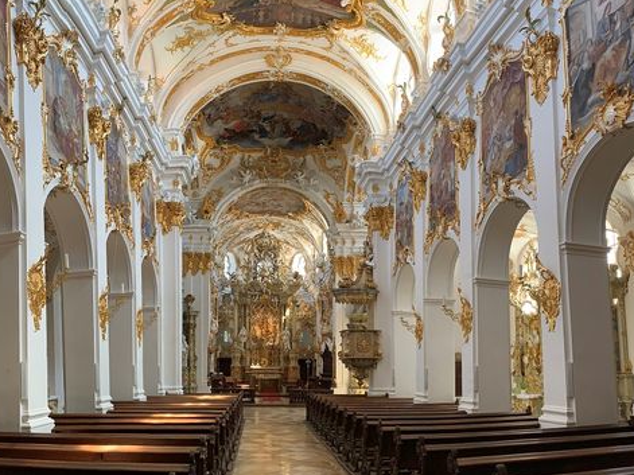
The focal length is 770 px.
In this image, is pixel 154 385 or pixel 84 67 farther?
pixel 154 385

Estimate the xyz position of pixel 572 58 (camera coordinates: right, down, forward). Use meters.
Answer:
(3.34, -2.34, 10.14)

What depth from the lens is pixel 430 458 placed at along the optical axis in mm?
7540

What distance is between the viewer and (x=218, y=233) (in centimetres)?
3914

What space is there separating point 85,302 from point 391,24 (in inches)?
383

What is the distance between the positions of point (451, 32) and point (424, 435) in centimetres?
882

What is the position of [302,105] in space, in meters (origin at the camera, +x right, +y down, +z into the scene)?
(-0.49, -4.37, 25.53)

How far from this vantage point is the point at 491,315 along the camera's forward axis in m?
13.5

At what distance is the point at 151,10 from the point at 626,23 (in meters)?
11.0

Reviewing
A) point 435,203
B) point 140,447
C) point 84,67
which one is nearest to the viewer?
point 140,447

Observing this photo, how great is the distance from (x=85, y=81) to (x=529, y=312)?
50.3 feet

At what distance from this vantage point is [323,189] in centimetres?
3091

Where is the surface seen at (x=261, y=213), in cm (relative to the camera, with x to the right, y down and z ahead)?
(-282, -124, 3928)

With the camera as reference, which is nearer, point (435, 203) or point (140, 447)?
point (140, 447)

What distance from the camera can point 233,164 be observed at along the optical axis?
1194 inches

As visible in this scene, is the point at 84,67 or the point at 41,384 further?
the point at 84,67

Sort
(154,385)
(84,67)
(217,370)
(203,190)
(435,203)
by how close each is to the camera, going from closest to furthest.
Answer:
(84,67) < (435,203) < (154,385) < (203,190) < (217,370)

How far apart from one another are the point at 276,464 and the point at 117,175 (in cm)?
640

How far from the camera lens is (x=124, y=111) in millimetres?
16243

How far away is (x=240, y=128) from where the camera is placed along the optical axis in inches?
1082

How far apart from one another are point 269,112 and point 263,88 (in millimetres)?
1894

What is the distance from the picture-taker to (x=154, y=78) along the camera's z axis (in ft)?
65.7

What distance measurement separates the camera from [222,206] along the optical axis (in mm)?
31008
